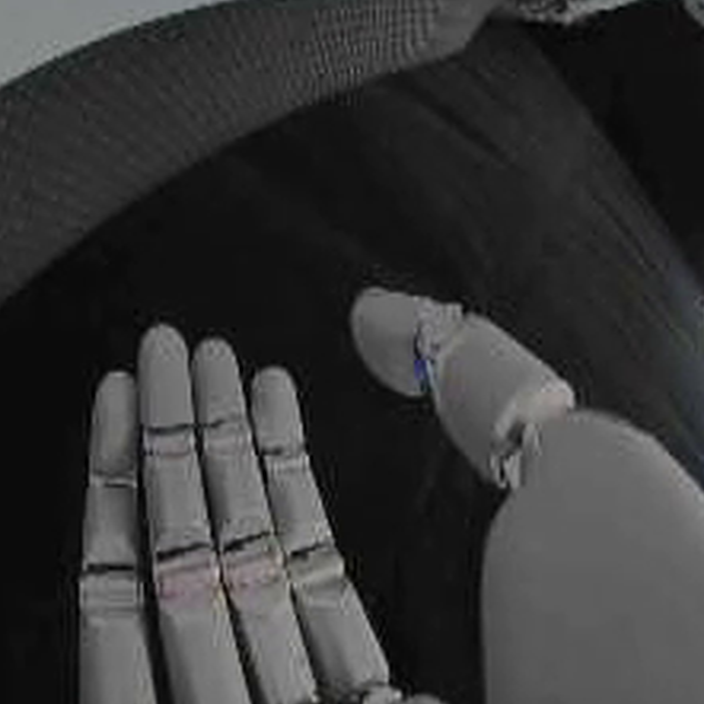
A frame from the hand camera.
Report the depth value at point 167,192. Depth: 31.1 centimeters.
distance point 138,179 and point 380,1 Approximately 26.3 centimeters.
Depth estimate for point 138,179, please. About 27.6 centimeters from the camera.
